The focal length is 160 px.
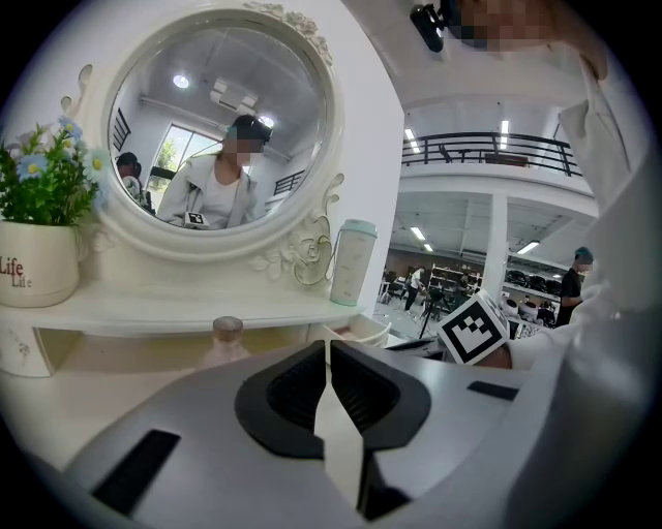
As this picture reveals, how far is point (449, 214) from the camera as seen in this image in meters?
2.818

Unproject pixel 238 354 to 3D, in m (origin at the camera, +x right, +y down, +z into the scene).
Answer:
(-0.094, 0.096, 0.138)

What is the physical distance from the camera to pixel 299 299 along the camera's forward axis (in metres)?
0.325

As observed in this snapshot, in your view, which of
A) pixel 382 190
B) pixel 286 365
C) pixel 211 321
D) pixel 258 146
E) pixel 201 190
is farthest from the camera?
pixel 382 190

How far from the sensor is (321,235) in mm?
381

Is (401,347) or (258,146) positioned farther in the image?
(258,146)

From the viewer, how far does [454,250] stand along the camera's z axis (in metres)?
3.800

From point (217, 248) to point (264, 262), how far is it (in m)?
0.094

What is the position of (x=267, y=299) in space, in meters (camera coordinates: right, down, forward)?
(-0.119, 0.069, 0.291)

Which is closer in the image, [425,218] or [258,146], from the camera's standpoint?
[258,146]

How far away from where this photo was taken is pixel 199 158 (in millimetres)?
192

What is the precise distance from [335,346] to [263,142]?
377mm

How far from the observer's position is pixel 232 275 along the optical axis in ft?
0.837

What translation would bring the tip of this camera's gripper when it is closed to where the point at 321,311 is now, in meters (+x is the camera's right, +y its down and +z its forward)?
(-0.021, 0.032, 0.162)

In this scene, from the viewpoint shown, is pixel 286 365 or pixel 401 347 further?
pixel 401 347

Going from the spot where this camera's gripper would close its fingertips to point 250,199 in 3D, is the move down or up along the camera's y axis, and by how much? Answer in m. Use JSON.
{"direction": "up", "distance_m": 0.177}

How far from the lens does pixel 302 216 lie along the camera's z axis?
0.323 metres

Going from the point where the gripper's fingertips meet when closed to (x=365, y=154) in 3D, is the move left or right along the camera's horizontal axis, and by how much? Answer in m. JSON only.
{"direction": "right", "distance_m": 0.123}

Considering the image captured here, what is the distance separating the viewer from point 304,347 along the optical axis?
92 mm

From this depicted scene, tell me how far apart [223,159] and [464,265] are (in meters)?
5.390

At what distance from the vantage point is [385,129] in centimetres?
57.1

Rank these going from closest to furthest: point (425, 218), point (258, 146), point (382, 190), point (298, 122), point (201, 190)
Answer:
point (201, 190), point (258, 146), point (298, 122), point (382, 190), point (425, 218)

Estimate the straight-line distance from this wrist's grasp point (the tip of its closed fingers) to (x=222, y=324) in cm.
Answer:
11.1

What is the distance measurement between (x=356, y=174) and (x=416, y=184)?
8.291 ft

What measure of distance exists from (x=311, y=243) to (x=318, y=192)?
0.389 feet

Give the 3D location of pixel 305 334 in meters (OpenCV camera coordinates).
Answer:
(-0.040, 0.125, 0.263)

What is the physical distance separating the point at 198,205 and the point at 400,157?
100.2cm
